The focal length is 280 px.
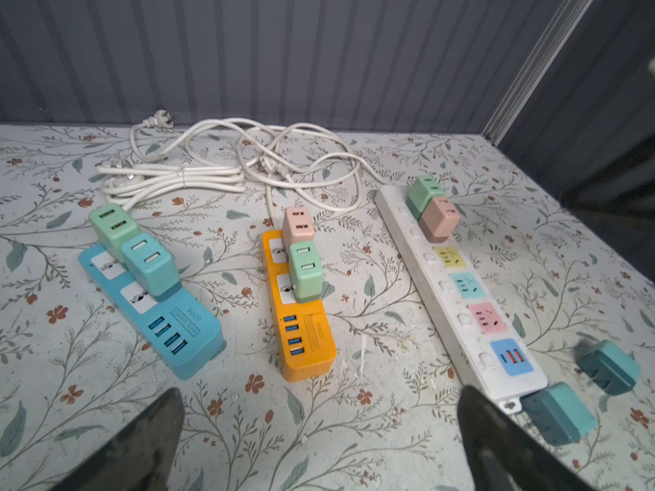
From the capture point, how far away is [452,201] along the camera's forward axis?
51.5cm

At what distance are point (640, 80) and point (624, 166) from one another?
530mm

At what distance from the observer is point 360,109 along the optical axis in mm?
624

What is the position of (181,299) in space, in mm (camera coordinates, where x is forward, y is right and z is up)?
(256, -138, -47)

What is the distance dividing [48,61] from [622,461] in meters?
0.857

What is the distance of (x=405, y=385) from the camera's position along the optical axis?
0.926 feet

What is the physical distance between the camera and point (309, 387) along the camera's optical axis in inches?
10.29

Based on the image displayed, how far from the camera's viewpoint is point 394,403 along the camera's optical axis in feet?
0.880

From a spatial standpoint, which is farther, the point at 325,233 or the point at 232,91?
the point at 232,91

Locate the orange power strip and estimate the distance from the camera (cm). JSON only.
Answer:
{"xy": [301, 309], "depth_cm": 27.6}

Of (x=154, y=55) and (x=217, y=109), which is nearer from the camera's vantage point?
(x=154, y=55)

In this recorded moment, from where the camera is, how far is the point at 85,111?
0.463 meters

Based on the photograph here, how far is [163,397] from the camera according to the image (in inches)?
3.34

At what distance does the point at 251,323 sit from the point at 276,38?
1.496 feet

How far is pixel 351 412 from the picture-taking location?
25.5 centimetres

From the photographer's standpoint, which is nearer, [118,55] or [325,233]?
[325,233]

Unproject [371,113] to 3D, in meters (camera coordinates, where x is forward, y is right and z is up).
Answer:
(0.642, 0.102, 0.286)

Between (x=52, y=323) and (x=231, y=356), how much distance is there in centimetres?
16.7
